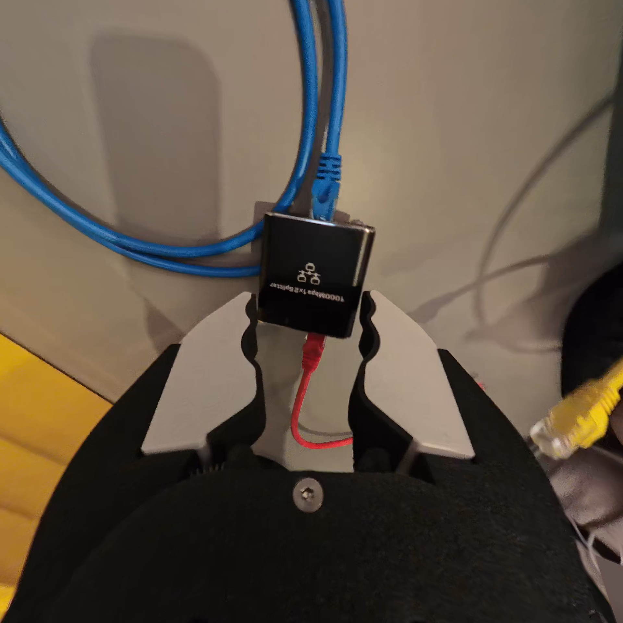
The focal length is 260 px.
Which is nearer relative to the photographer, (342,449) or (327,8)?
(327,8)

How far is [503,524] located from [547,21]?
0.200 metres

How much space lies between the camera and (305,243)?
0.409 ft

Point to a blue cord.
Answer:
(325, 182)

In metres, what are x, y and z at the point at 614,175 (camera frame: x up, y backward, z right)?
(0.084, -0.161, 0.186)

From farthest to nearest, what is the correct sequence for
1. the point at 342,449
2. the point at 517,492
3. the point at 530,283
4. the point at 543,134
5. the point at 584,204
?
1. the point at 342,449
2. the point at 530,283
3. the point at 584,204
4. the point at 543,134
5. the point at 517,492

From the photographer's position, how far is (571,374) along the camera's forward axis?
243mm

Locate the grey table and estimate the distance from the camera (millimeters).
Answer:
(455, 168), 146 millimeters

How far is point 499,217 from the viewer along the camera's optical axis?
0.540ft

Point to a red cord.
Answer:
(311, 354)

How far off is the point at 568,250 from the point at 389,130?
15.8 centimetres

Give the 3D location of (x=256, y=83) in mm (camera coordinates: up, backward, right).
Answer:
(101, -116, -24)

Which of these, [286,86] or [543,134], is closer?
[286,86]

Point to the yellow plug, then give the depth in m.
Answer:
(573, 418), 0.115 m

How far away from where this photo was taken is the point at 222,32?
10.7cm

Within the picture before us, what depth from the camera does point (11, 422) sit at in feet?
0.442

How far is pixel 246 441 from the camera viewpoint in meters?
0.074

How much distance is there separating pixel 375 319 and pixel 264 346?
10.6 cm

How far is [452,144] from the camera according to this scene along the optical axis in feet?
0.459

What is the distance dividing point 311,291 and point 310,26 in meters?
0.109

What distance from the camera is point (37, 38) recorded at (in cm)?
10.0
